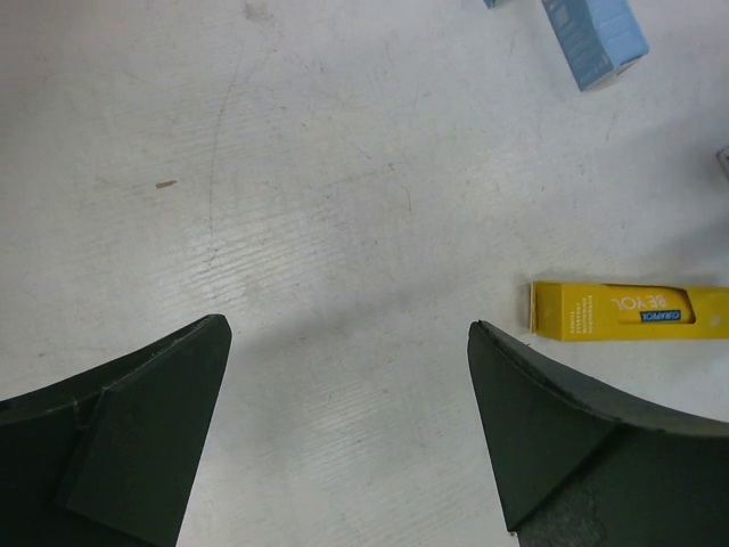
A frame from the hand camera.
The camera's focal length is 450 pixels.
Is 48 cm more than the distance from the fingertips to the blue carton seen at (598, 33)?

Yes.

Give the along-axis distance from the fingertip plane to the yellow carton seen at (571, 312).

8.8 cm.

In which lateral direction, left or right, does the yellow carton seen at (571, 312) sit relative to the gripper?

Right.

